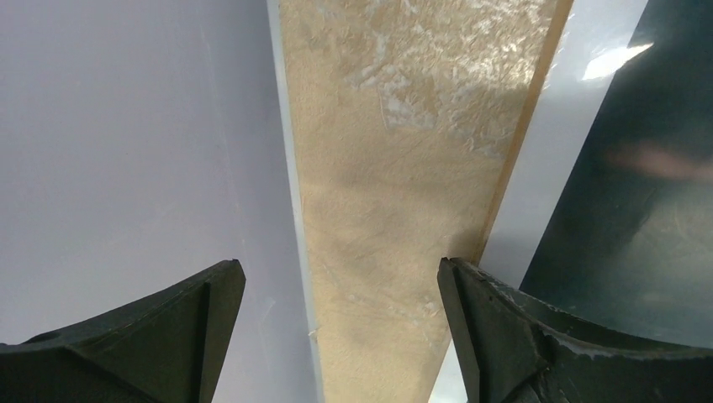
1. How far do you reckon pixel (522,257) is from pixel (238,358) in cm? Format: JSON
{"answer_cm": 20.3}
2. How far do you reckon pixel (448,158) is from pixel (248,276) in cm? Format: JSON
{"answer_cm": 16.5}
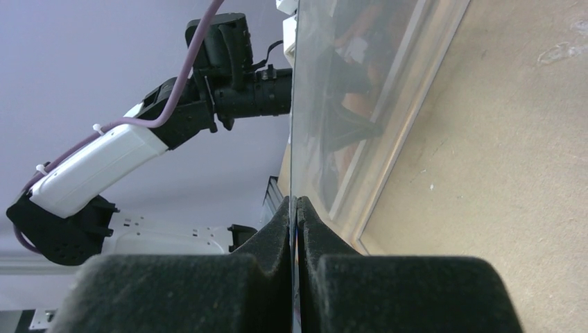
3. How far do you reckon pixel (14,159) is from pixel (528,71) in cm? Format: JSON
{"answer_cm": 90.5}
4. How far do you reckon pixel (552,63) is from pixel (552,235) in cm? Format: JSON
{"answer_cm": 12.9}
